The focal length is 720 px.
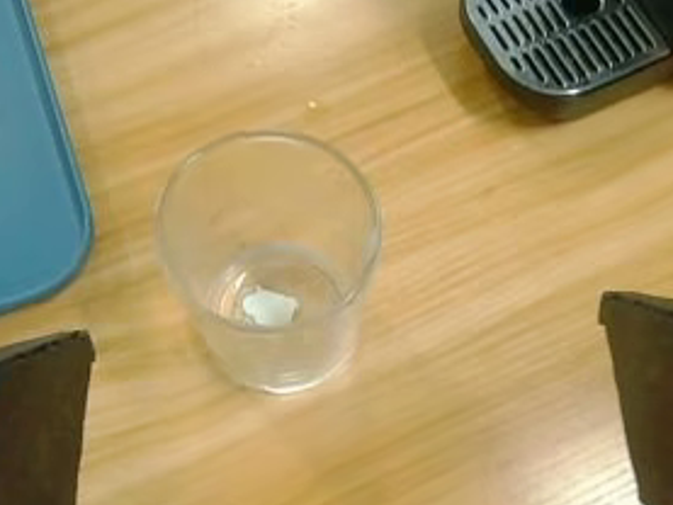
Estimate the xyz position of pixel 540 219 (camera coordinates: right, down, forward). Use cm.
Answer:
(9.2, -1.4, 33.3)

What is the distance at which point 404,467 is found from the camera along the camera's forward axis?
0.281 meters

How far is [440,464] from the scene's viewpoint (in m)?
0.282

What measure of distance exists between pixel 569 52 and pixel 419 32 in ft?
0.243

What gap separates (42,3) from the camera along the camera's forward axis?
375 mm

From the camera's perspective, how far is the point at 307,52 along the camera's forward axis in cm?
36.8

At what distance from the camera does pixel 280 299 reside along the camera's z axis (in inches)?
12.13

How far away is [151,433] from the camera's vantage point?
284 mm

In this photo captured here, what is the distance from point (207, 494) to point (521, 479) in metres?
0.126

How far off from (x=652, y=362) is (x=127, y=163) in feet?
0.911

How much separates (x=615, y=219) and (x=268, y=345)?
0.180 metres

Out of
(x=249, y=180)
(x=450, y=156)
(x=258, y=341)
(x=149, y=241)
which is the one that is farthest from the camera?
(x=450, y=156)

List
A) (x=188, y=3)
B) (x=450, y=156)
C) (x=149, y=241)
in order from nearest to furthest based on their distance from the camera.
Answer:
(x=149, y=241)
(x=450, y=156)
(x=188, y=3)

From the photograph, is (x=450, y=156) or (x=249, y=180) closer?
(x=249, y=180)

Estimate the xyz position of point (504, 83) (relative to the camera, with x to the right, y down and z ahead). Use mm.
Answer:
(75, -73, 340)

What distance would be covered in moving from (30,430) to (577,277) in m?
0.267

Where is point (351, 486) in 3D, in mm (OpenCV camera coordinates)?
(6, 93, 277)

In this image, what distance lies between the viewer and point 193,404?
29.0cm

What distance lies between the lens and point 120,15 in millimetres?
374

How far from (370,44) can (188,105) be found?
3.64 inches

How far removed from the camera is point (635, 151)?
0.351 metres

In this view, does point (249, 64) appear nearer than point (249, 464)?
No

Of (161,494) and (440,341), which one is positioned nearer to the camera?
(161,494)
